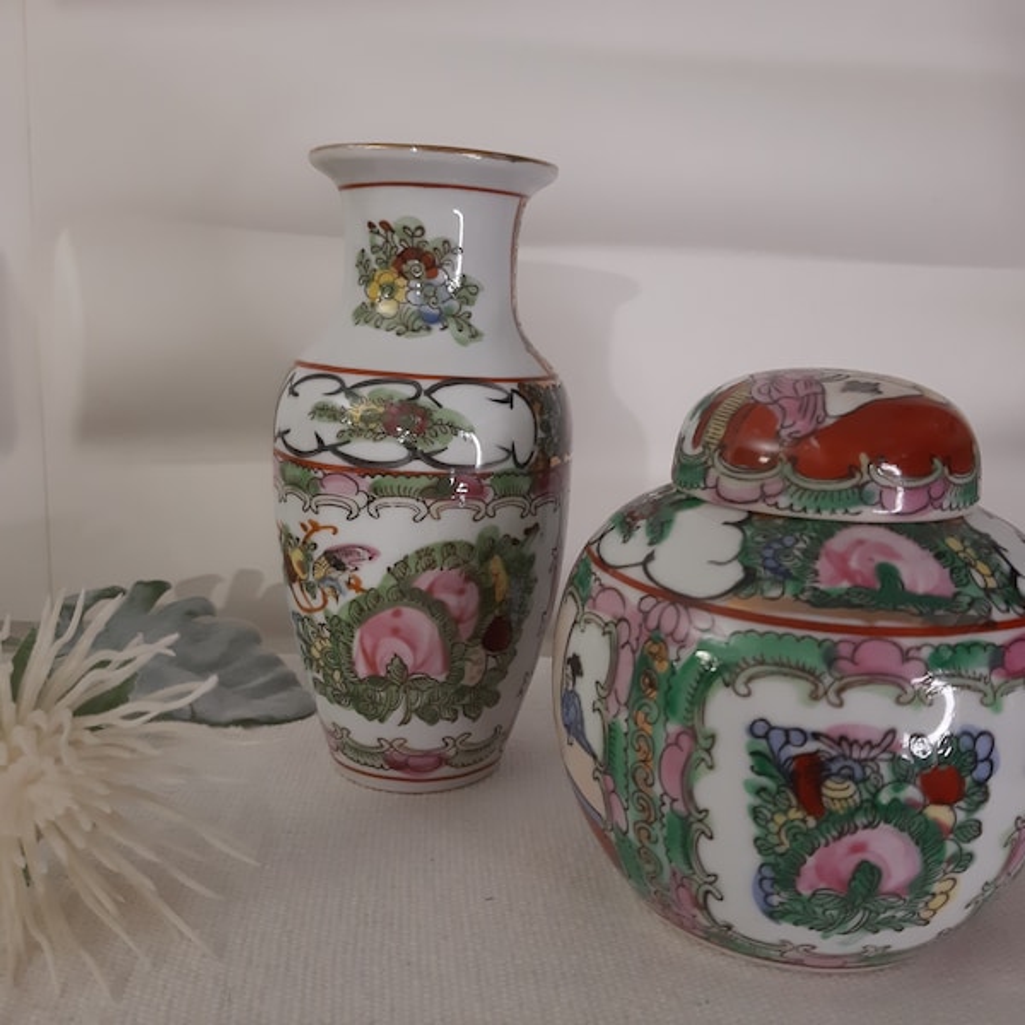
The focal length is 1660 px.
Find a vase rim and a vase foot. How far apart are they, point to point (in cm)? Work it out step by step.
Vase rim: at (431, 166), depth ≈ 38.5 cm
Vase foot: at (412, 779), depth ≈ 42.0 cm
Offset in the image plane ≈ 14.8 cm
Depth offset = 42.0 - 38.5 = 3.5 cm
Total distance = sqrt(offset in the image plane^2 + depth offset^2) = sqrt(14.8^2 + 3.5^2) = 15.2 cm
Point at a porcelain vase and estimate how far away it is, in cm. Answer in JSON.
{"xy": [422, 472], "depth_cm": 38.9}
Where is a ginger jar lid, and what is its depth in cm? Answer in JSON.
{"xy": [831, 448], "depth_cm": 33.0}
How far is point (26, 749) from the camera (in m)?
0.335
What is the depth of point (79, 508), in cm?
53.2
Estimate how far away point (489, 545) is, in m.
0.401
